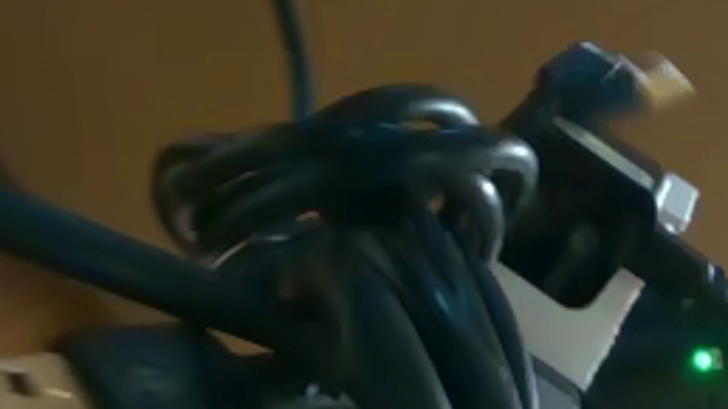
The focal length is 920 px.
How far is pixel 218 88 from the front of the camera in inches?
34.86

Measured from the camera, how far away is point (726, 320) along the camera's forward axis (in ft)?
0.99

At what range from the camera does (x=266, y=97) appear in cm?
88.0

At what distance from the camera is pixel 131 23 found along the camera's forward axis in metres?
0.89

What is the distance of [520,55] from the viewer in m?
0.83

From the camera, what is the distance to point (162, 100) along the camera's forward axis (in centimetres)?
89.5

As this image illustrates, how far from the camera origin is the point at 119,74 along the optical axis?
0.90m
